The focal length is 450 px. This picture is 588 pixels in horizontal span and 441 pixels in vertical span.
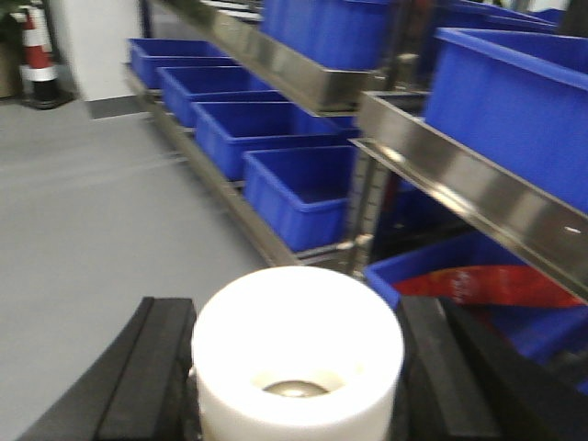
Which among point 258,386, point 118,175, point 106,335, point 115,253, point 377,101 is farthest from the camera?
point 118,175

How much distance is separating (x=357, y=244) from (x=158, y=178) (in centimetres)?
130.7

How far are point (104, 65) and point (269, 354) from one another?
109.81 inches

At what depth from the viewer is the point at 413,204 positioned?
4.744ft

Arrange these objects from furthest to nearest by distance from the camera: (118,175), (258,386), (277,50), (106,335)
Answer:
1. (118,175)
2. (106,335)
3. (277,50)
4. (258,386)

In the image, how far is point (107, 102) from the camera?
266.2cm

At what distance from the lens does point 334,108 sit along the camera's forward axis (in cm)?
100.8

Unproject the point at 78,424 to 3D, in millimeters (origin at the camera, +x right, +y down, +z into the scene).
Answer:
(-34, 35, 73)

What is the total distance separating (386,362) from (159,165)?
2.322 metres

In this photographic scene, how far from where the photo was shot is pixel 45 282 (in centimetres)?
161.0

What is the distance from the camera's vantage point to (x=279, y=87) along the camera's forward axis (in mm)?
1102

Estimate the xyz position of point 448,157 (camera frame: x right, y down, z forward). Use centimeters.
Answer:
(25.5, -7.9, 74.8)

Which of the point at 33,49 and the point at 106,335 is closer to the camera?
the point at 106,335

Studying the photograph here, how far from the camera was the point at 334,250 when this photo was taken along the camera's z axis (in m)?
1.339

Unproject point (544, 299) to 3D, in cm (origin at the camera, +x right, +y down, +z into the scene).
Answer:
(60.6, 22.6, 110.8)

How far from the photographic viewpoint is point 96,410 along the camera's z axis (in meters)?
0.077

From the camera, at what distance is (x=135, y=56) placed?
2222mm

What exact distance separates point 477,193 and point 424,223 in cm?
81.1

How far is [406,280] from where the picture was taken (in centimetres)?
117.1

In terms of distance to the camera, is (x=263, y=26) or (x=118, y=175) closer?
(x=263, y=26)

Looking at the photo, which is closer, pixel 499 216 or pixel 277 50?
pixel 499 216

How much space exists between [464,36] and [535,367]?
0.706m

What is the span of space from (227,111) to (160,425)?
1.772 meters
